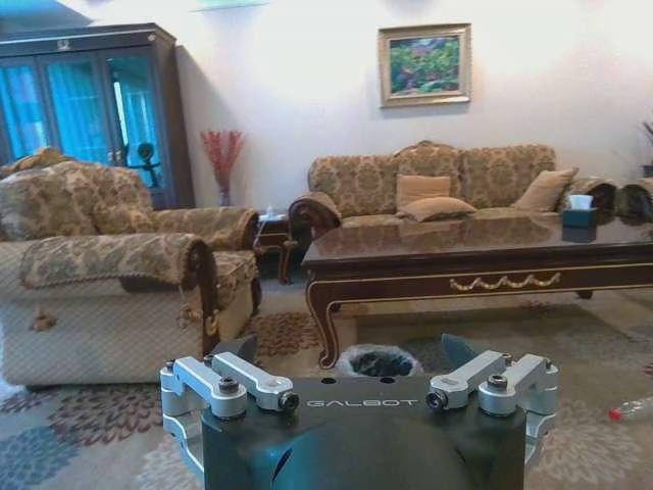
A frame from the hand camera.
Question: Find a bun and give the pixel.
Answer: The camera can't see the bun from here.

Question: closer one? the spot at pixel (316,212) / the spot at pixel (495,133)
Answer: That's the spot at pixel (316,212).

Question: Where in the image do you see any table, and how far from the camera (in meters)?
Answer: (480,267), 1.69 metres

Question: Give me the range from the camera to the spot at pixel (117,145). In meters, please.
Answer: Close to 3.36 metres.

